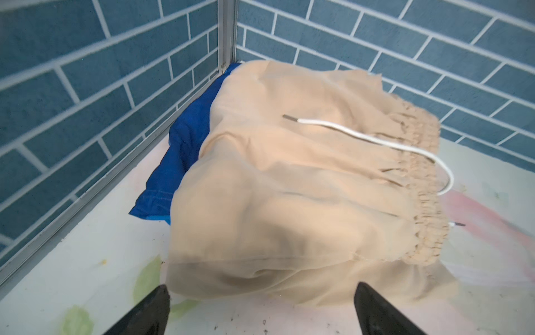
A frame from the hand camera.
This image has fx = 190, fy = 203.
Your fingertips get to the white drawstring at [361, 136] if you move the hand 118 mm right, 34 mm up and 150 mm forward.
The end effector points straight at the blue shorts at [185, 151] after shifting 87 mm left and 16 mm up.
Ignoring sideways offset, the blue shorts at [185, 151] are ahead of the fingertips along the gripper's axis by 154 mm.
